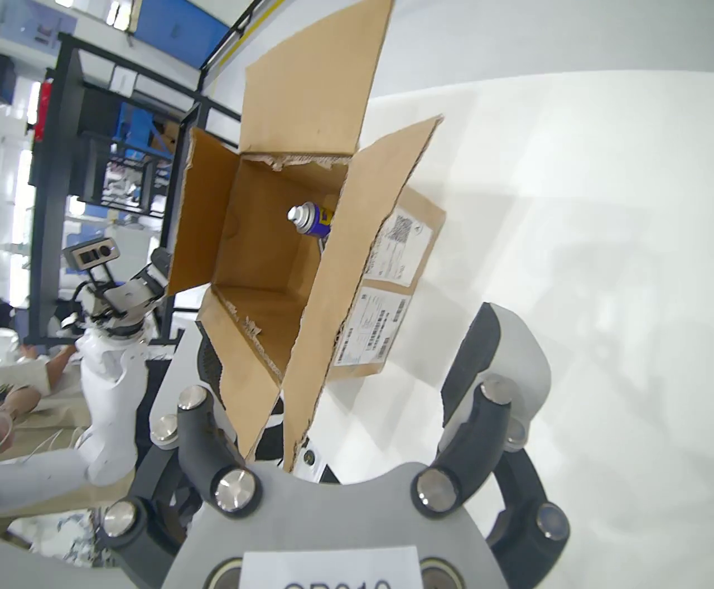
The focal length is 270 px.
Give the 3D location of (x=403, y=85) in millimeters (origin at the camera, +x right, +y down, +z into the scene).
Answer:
(234, -948, 1138)

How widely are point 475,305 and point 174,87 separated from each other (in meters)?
0.966

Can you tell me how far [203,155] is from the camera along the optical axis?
37.0 cm

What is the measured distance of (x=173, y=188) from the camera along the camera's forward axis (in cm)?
101.9

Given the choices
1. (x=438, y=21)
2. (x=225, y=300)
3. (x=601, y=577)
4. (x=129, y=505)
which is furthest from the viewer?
(x=438, y=21)

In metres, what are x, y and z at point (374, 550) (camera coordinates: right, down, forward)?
(0.005, 0.051, 0.054)

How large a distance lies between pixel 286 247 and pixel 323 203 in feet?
0.373

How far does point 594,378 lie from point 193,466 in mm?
294

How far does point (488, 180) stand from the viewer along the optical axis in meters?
0.295

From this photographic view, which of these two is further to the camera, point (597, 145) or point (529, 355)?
point (597, 145)

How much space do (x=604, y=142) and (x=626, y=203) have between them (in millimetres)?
61

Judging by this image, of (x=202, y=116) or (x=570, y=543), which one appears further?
(x=202, y=116)

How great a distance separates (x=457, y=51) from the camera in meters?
0.957

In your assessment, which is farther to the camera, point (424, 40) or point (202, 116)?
point (424, 40)

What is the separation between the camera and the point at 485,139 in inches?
11.81

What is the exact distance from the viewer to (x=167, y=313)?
887mm

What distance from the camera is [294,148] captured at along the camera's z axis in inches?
11.93

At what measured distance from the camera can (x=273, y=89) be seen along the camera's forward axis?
13.23 inches

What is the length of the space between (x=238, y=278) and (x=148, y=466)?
18.54 inches

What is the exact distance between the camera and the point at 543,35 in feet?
2.435

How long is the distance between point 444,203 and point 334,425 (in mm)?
386

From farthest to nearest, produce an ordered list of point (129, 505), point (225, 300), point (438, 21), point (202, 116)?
1. point (438, 21)
2. point (202, 116)
3. point (225, 300)
4. point (129, 505)

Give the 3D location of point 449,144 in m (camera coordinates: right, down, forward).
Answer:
(0.127, -0.197, 0.333)
